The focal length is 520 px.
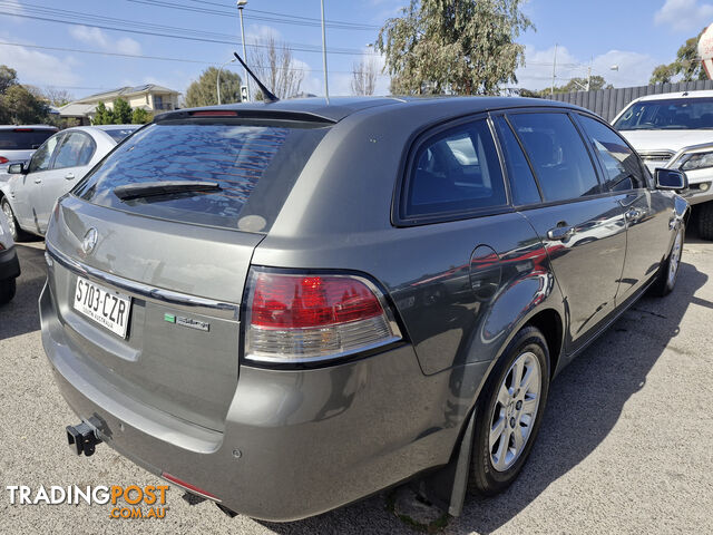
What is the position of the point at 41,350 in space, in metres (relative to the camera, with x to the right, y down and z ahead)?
(-2.26, 0.60, 3.76)

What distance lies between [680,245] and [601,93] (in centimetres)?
1528

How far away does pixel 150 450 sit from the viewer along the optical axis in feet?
5.68

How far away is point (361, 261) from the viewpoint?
156 cm

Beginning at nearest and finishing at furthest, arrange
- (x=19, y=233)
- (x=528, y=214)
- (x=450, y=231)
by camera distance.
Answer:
(x=450, y=231)
(x=528, y=214)
(x=19, y=233)

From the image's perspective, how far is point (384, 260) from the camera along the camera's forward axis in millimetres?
1612

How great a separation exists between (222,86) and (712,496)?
69150 mm

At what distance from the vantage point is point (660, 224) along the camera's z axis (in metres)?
3.93

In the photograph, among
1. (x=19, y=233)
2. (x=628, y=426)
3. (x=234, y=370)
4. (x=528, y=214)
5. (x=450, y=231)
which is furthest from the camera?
(x=19, y=233)

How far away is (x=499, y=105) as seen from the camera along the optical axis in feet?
8.13

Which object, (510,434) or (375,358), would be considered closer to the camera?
(375,358)

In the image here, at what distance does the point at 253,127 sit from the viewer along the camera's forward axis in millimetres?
1965

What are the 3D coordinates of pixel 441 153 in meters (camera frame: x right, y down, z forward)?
(0.33, -0.45, 2.05)

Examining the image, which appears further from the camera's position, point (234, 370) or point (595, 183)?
point (595, 183)

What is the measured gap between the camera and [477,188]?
2.16 metres

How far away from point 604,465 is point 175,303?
2108 millimetres

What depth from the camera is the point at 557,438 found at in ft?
8.87

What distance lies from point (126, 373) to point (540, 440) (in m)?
2.02

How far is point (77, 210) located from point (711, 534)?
286cm

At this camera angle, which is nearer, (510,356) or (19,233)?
(510,356)

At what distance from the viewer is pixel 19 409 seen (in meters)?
2.97

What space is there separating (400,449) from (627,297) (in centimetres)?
254

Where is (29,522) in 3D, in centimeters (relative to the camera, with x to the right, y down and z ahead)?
(-134, 104, 214)
